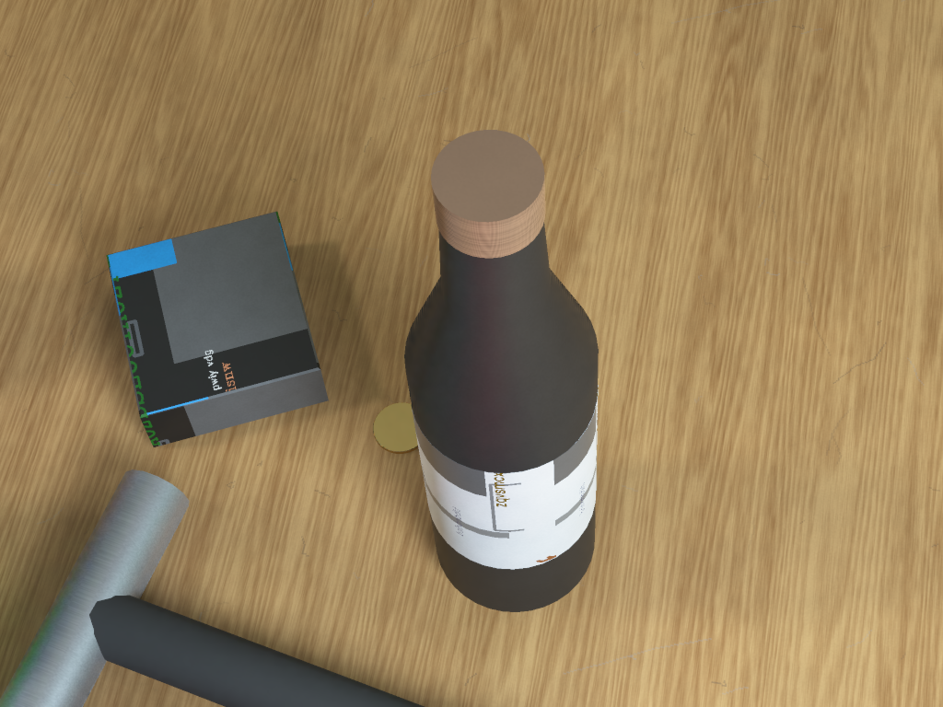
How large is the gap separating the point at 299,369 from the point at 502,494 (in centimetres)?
14.1

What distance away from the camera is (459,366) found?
517 millimetres

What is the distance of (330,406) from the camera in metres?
0.697

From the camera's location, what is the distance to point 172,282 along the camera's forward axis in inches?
27.53

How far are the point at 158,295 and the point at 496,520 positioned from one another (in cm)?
19.1

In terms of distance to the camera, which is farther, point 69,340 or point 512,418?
point 69,340

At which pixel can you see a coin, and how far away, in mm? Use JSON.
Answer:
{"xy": [396, 429], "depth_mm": 688}

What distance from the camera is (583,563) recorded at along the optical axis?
645 mm

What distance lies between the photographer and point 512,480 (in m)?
0.555

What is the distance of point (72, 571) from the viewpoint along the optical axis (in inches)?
25.37

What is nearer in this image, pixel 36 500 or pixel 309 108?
pixel 36 500

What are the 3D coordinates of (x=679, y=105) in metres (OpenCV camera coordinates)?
(0.090, -0.107, 0.763)

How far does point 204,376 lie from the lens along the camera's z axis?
2.219ft

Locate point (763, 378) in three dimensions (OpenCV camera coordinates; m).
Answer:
(0.115, 0.010, 0.693)

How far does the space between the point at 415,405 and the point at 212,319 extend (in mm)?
167

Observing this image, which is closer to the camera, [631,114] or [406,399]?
[406,399]

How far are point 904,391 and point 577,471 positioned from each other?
177 millimetres

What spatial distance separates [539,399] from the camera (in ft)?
1.717
